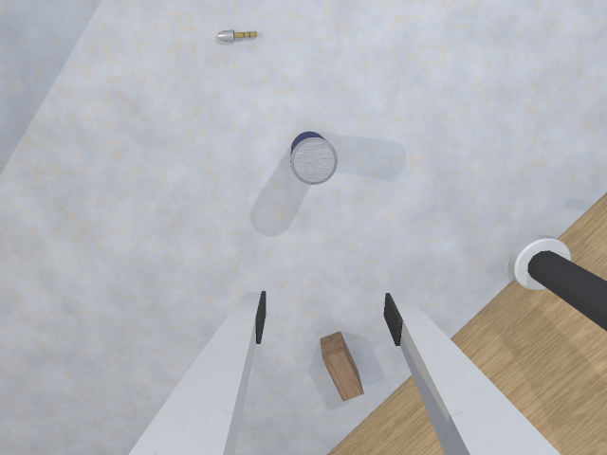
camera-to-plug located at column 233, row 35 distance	47.4 centimeters
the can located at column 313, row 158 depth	40.3 centimeters
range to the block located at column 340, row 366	58.0 centimeters
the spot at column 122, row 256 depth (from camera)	57.4 centimeters
